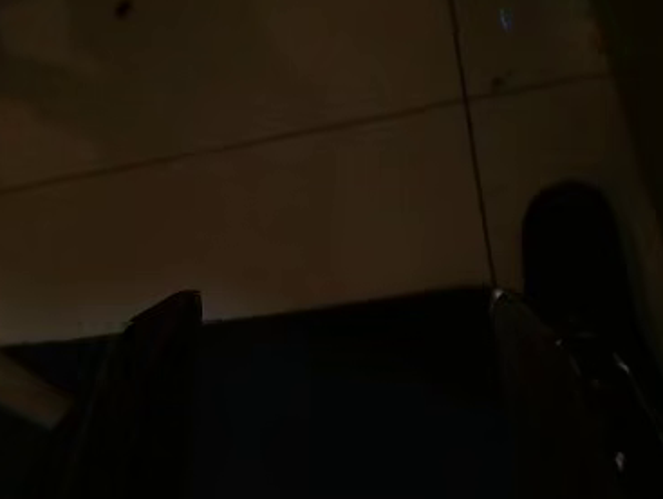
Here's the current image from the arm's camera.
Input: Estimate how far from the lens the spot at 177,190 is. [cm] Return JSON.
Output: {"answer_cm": 67.8}
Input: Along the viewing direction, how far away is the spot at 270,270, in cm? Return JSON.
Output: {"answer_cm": 60.8}
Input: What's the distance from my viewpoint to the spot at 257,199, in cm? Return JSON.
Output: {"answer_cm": 64.2}
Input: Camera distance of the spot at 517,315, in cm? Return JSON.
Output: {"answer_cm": 10.0}
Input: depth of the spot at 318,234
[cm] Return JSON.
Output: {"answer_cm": 61.0}
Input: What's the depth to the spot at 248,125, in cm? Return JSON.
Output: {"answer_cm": 68.3}
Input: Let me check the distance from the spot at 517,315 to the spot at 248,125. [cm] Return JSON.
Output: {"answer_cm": 60.5}
